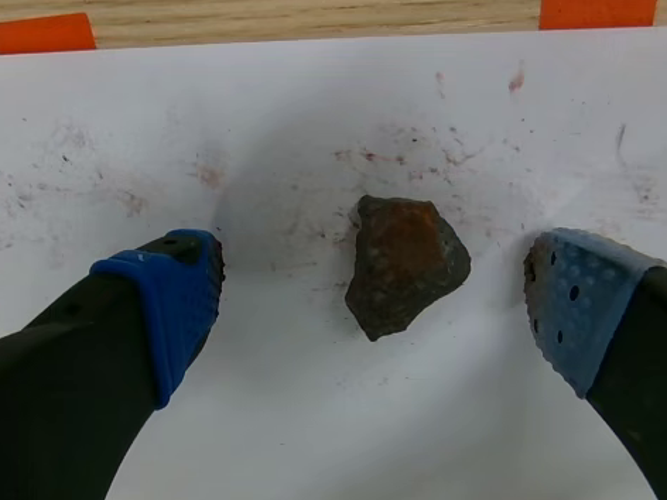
How far away does the white paper @ column 335, row 468 sit from the point where this was shot?
14.5 cm.

camera to the spot at column 441, row 439 distance pls
14.0 cm.

i need the depth for the spot at column 430, row 216
10.7 cm.

how far the spot at column 430, row 216 from the white paper @ column 335, row 468
7.6 cm.

Which is farther out, the spot at column 101, row 468 or the spot at column 383, row 267?
The spot at column 383, row 267.

How far does the spot at column 320, row 153 lie from the point of view of this shot?
11.2 cm.

If you stretched a string from the spot at column 383, row 267 straight to the spot at column 101, row 468, how long would it be?
6.0 cm.

Compute the depth of the spot at column 180, row 72 in camera coordinates.
10.6 cm.

